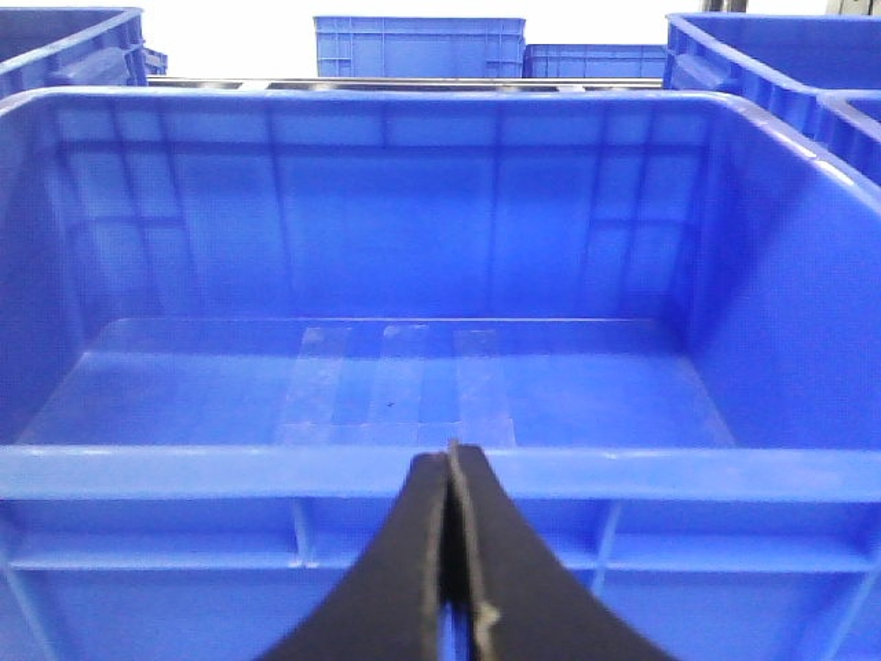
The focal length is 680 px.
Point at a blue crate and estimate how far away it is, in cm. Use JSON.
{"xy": [359, 47], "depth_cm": 142.1}
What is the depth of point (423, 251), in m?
0.459
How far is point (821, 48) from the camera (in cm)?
70.7
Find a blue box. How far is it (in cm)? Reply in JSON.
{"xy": [757, 68], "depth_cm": 49.3}
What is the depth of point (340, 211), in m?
0.442
